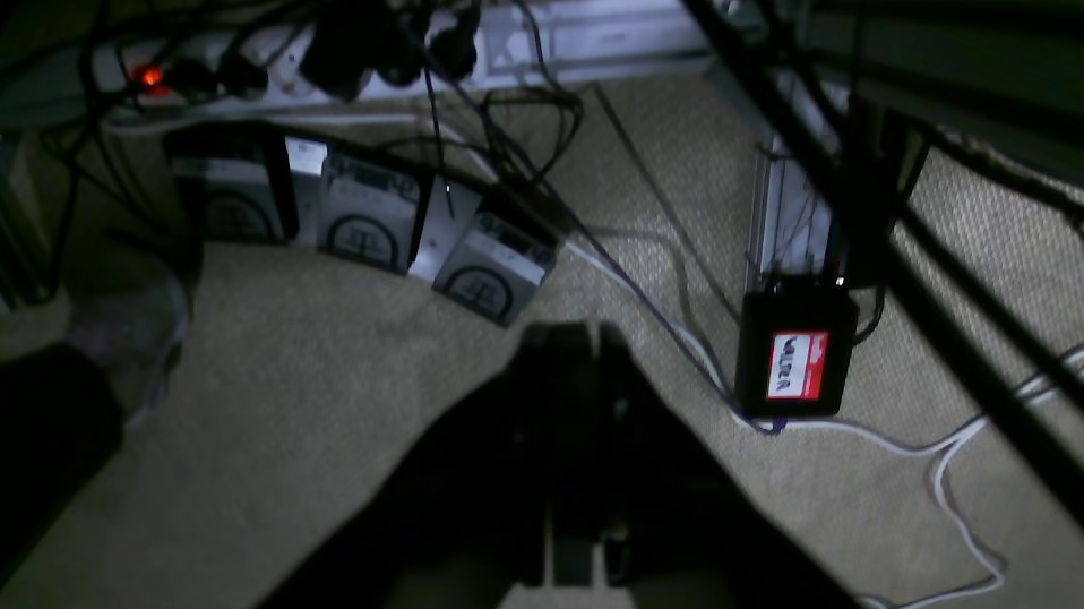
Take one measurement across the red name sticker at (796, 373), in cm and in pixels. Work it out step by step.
Real size ≈ 6.7 cm
Edges: (794, 398), (801, 332)
Size in pixels = √((801 − 794)² + (398 − 332)²) = 66 px
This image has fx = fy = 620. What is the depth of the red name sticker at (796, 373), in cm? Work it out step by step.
Depth = focal length × real size / size in pixels = 620 × 6.7 / 66 = 62.9 cm
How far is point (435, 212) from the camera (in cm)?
58.4
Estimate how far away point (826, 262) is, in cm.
56.9
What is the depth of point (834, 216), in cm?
53.2
